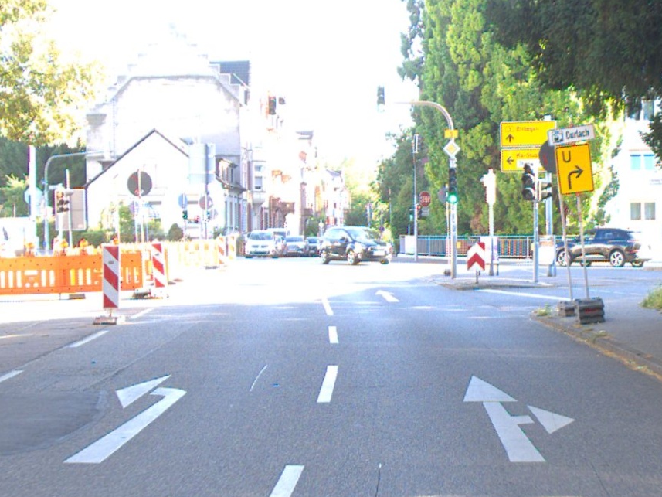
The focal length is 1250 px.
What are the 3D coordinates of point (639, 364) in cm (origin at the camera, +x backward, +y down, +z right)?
(-1281, 116, 323)

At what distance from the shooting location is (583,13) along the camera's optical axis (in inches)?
631

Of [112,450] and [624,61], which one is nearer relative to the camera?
[112,450]

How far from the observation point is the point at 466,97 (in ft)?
215

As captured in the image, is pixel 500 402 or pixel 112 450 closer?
pixel 112 450

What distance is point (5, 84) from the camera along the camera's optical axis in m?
33.2

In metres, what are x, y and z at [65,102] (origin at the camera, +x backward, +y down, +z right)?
(-32.48, -3.52, -6.67)

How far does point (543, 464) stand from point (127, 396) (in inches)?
173

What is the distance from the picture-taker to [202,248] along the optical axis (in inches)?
2023

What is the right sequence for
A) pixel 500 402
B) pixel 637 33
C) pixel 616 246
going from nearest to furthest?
pixel 500 402
pixel 637 33
pixel 616 246

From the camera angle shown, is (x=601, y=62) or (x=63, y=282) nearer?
(x=601, y=62)

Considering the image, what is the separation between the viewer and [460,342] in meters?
15.3

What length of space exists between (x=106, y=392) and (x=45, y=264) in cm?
2173

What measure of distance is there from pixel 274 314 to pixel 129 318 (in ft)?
7.41

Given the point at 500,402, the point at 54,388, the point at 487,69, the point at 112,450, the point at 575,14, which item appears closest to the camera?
the point at 112,450

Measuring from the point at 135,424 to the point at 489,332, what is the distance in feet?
26.5

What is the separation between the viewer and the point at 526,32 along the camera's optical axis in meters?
18.6

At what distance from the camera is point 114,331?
58.1ft

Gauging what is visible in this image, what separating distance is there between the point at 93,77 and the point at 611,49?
63.3ft

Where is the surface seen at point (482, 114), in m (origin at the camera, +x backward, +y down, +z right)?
(-65.44, -6.79, 8.00)

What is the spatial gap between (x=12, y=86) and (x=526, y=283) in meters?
13.8

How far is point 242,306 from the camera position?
22224 millimetres

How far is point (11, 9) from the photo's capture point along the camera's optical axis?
30.5 metres
